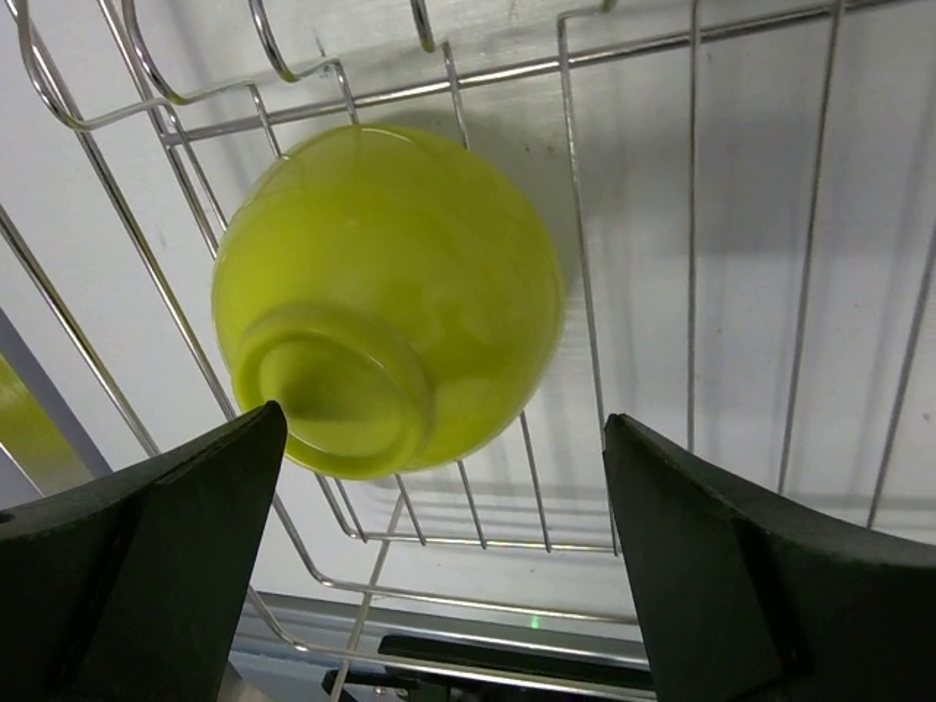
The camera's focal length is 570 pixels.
The real-world width of the lime-green round bowl is close to 10.0 cm.
Weighing the lime-green round bowl against the rack for camera distance, the nearer is the lime-green round bowl.
